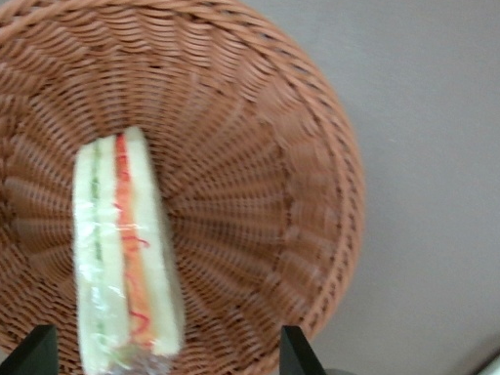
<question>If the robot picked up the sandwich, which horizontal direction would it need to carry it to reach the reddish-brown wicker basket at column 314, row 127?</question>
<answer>right</answer>
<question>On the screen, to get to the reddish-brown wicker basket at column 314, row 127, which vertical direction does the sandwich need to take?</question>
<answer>up</answer>
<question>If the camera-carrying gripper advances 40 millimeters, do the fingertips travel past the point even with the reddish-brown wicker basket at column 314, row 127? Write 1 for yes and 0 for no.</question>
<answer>0</answer>
